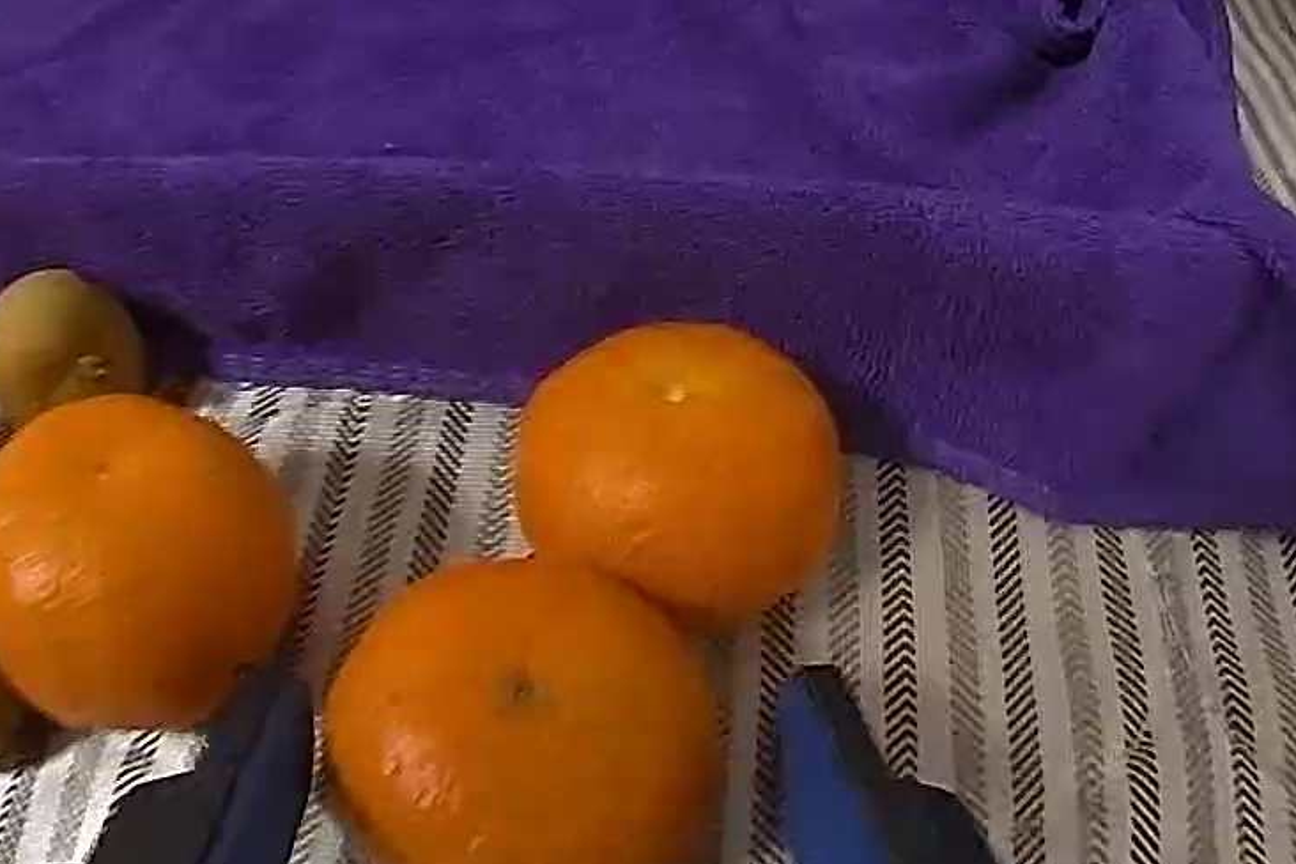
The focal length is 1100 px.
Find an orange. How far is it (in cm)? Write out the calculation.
Position in the image: (516, 719)
Opposite edges: (358, 833), (695, 653)
Apparent span = √((695 - 358)² + (833 - 653)²) = 382 px
Physical span ≈ 3.9 cm
Distance from the camera = focal length × physical span / apparent span = 1100 × 3.9 / 382 = 11.2 cm
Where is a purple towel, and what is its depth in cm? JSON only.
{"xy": [397, 71], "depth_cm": 21.8}
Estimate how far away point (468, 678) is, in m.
0.105
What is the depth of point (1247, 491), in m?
0.133
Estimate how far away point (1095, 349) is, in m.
0.129
